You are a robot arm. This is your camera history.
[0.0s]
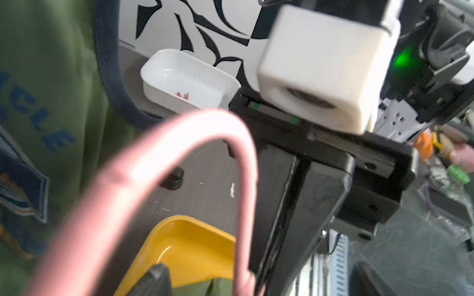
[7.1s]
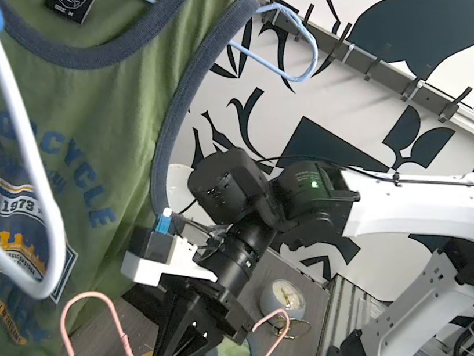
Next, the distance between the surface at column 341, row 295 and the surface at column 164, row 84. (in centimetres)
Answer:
About 75.1cm
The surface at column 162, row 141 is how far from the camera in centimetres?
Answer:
About 35.4cm
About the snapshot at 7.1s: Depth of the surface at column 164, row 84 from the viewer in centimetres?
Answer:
About 33.4cm
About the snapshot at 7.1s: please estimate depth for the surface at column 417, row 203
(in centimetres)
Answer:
About 43.8cm
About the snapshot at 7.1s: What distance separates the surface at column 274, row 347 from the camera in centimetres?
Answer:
About 74.0cm
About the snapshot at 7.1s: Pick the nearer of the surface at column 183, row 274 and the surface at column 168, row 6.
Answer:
The surface at column 168, row 6
